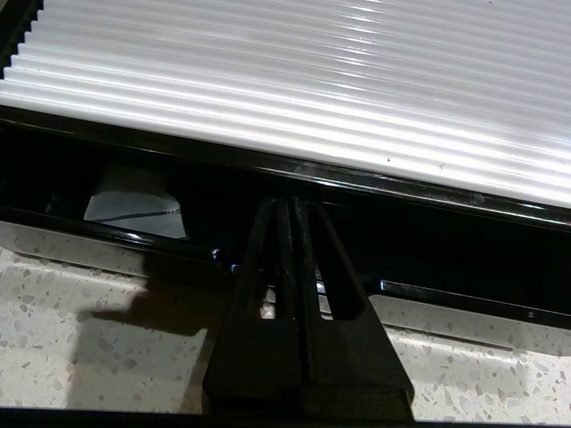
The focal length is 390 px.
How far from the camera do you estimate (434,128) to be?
0.119 m

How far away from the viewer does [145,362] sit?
136 millimetres

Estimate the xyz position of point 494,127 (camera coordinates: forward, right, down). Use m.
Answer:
(0.121, 0.063, -0.026)

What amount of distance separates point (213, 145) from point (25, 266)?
0.096 m

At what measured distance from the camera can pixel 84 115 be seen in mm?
107

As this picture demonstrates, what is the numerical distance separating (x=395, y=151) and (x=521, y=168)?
37 millimetres

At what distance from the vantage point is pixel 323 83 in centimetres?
12.1

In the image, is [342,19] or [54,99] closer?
[54,99]

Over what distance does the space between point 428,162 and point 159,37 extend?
90 millimetres

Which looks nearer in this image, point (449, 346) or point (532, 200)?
point (532, 200)

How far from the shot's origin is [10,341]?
0.133 meters

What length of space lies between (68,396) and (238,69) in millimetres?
124

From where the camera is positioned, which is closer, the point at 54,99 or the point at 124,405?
the point at 54,99

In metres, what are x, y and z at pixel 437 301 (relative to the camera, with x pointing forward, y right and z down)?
(0.106, 0.040, 0.023)

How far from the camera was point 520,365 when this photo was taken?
0.155 meters

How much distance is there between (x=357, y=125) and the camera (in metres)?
0.116

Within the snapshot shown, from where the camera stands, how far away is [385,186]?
0.110 m

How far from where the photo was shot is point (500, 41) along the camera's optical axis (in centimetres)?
13.4

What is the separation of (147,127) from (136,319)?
74mm

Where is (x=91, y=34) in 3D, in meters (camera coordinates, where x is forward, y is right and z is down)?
(0.117, -0.060, -0.056)

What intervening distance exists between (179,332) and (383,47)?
0.121 m
